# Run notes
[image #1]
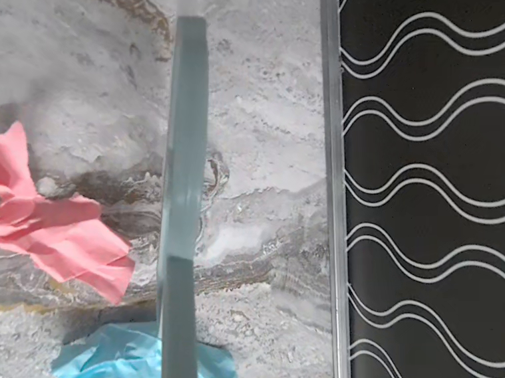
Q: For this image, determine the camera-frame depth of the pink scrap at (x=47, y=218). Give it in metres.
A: 0.175
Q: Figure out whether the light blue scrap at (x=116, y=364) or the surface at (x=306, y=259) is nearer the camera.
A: light blue scrap at (x=116, y=364)
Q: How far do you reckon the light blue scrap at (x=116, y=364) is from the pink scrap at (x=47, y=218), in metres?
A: 0.067
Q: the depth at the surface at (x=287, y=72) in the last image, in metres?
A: 0.249
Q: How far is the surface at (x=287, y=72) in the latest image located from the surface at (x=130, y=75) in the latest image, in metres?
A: 0.090
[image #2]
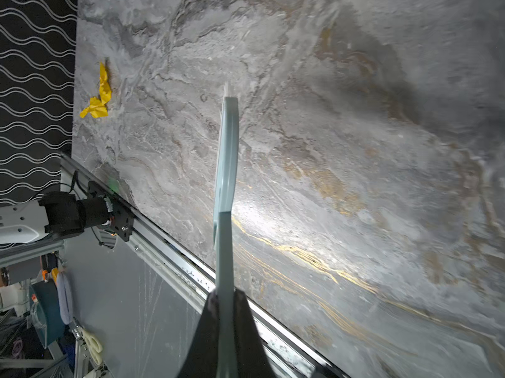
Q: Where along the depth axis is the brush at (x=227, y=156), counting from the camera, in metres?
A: 0.104
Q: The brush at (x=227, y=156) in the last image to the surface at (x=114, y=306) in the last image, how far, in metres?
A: 0.626
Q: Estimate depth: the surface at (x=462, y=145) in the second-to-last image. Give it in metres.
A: 0.270
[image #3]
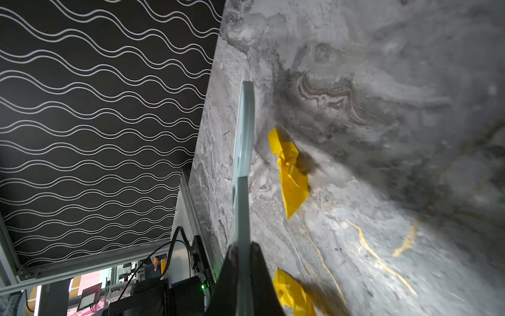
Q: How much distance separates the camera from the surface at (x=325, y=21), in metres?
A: 0.148
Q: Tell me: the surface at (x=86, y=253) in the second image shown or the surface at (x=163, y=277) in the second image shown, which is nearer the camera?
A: surface at (x=163, y=277) in the second image shown
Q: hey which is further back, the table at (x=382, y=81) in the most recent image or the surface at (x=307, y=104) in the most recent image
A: surface at (x=307, y=104) in the most recent image
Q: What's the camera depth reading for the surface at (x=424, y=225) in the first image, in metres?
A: 0.293
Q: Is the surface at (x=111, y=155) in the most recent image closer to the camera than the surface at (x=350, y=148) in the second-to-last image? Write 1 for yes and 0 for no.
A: 0
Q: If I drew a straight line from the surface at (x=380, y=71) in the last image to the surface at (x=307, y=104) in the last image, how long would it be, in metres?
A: 0.057
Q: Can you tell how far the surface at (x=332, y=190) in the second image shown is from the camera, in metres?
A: 0.260
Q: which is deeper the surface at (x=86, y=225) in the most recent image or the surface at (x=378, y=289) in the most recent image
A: surface at (x=86, y=225) in the most recent image
